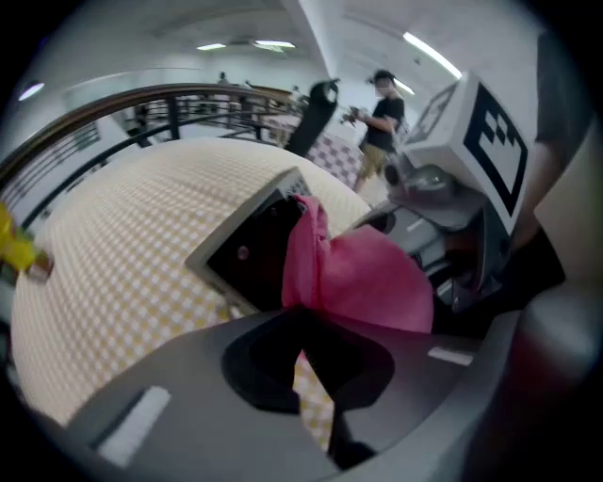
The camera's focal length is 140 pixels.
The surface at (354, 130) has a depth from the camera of one thousand three hundred seventy-six millimetres.
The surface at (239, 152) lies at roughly three hundred ninety-eight millimetres from the camera.
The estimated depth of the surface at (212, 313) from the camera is one hundred forty-five millimetres.
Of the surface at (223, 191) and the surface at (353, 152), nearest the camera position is the surface at (223, 191).
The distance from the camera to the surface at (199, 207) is two hundred eighteen millimetres.
